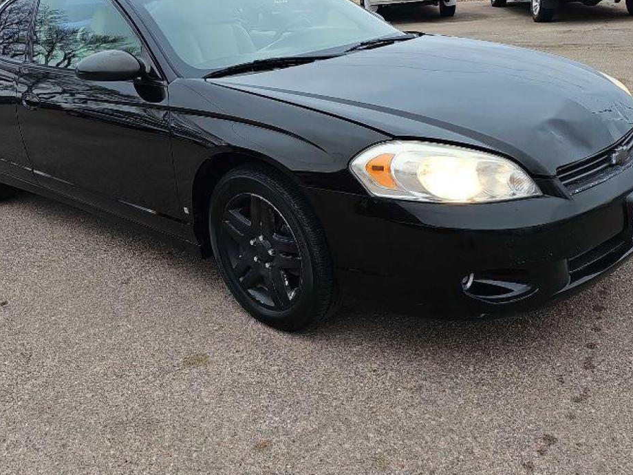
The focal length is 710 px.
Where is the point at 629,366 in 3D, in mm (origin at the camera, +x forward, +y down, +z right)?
(2572, 460, 1119)

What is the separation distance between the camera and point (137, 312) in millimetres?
3287

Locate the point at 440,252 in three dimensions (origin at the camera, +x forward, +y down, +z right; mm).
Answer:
(2390, 51, 413)

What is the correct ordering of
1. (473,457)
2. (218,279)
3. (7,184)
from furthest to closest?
(7,184), (218,279), (473,457)

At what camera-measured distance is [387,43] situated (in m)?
3.64

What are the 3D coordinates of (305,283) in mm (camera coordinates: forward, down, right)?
(2740, 173, -40)

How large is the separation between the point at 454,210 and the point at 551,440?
30.5 inches

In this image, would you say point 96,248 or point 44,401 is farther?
point 96,248

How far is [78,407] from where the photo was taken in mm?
2620

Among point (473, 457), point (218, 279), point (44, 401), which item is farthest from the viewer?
point (218, 279)

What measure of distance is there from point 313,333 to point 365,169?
822mm

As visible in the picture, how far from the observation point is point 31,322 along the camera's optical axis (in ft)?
10.7

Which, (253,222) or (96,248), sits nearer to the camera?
(253,222)

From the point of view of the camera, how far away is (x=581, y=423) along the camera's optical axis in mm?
2312

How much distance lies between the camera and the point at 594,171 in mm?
2563

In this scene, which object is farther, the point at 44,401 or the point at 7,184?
the point at 7,184

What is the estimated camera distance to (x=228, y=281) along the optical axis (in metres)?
3.17

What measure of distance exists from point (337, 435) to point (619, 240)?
1.26 metres

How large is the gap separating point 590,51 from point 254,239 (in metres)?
8.01

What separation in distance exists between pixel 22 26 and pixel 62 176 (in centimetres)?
102

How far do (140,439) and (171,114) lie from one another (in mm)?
1361

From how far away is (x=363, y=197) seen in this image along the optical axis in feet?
8.08

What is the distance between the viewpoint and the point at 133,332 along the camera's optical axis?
3119 mm
